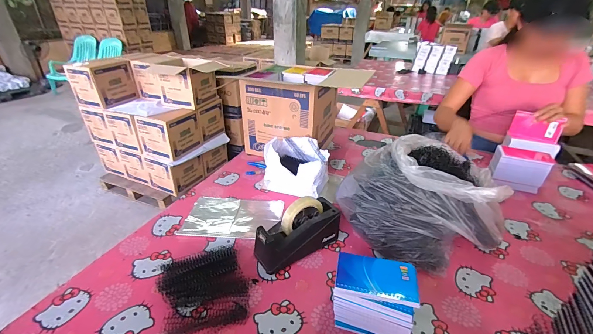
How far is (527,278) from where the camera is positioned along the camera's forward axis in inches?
24.78

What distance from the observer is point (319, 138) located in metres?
1.090

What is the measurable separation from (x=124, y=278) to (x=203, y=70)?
6.240 ft

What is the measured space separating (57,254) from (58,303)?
6.012 feet

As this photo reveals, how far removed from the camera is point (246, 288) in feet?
1.928

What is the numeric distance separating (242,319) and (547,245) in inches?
30.42

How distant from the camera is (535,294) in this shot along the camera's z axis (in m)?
0.594

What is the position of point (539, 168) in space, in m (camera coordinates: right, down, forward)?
(0.754, 0.004, 0.873)

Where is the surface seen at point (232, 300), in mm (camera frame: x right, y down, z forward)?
(-129, 267, 563)

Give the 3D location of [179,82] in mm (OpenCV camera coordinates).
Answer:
(-890, -645, 2140)

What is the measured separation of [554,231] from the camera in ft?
2.505

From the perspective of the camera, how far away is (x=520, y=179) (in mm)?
912

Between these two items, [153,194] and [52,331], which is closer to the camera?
[52,331]

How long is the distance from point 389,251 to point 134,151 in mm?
2218

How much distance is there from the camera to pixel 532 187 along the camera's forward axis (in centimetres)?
90.5

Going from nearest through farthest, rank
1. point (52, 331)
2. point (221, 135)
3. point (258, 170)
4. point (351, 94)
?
1. point (52, 331)
2. point (258, 170)
3. point (351, 94)
4. point (221, 135)

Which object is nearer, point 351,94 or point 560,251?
point 560,251

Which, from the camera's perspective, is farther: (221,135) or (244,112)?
(221,135)

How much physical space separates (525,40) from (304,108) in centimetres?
111.8

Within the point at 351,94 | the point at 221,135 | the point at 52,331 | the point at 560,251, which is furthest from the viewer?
the point at 221,135

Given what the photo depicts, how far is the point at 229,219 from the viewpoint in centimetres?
79.1

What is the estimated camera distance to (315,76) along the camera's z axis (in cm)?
106.7

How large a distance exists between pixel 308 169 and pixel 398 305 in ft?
1.481
